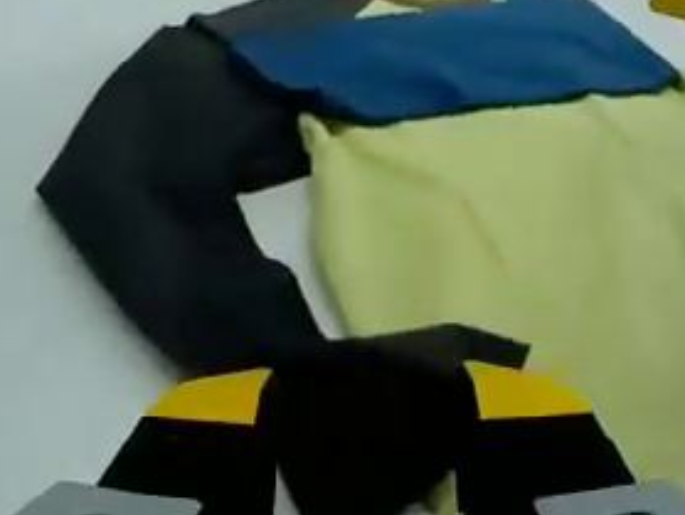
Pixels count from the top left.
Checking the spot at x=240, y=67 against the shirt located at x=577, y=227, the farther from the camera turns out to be the spot at x=240, y=67.
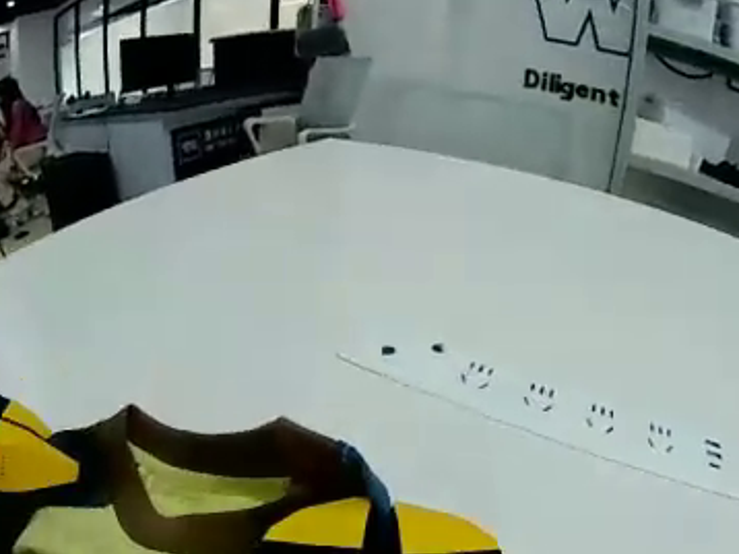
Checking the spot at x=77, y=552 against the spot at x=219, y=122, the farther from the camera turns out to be the spot at x=219, y=122.
